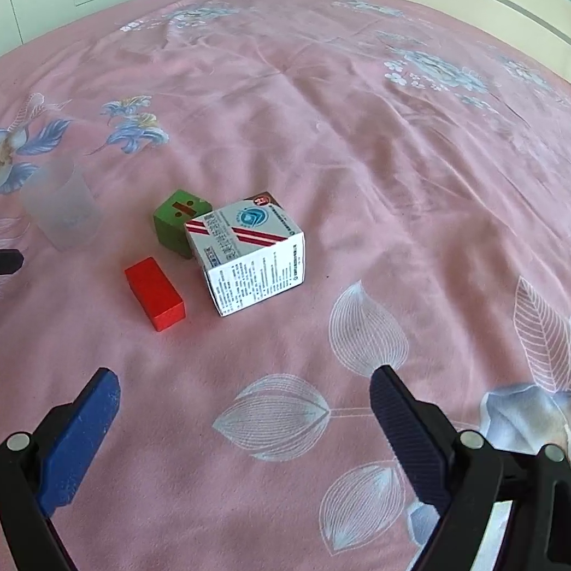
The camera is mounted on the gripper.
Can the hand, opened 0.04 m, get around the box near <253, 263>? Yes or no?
No
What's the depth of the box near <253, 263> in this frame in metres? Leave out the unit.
0.173
